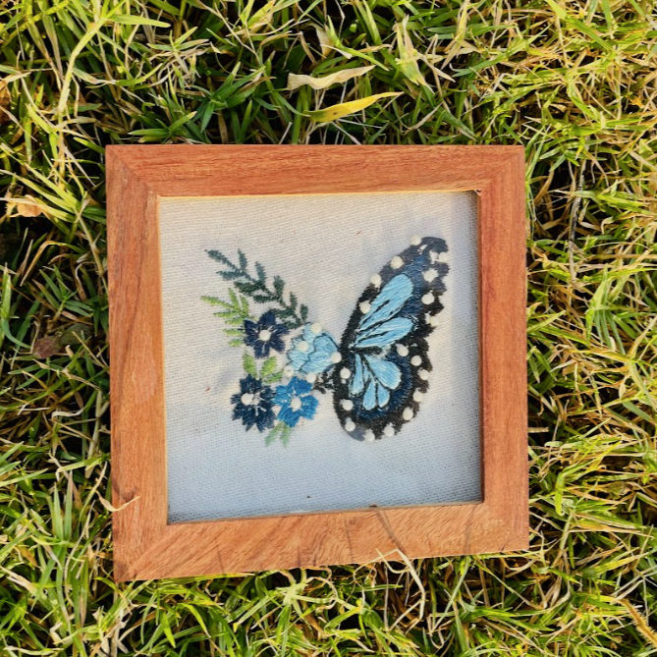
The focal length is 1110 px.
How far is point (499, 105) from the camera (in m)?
0.441
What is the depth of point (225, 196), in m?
0.405
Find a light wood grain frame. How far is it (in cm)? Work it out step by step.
Position in the image: (145, 357)
Edges: (187, 575), (422, 148)
Size in the image = sqrt((422 - 187)^2 + (575 - 148)^2) = 487 px
Actual size: about 17.8 cm
Distance from the camera = focal length * actual size / size in the image = 1110 * 17.8 / 487 = 40.6 cm
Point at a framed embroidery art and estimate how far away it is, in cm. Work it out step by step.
Position in the image: (316, 355)
Edges: (163, 575), (458, 148)
Size in the image = sqrt((458 - 163)^2 + (575 - 148)^2) = 519 px
Actual size: about 19.3 cm
Distance from the camera = focal length * actual size / size in the image = 1110 * 19.3 / 519 = 41.3 cm
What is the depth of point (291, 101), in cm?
43.7
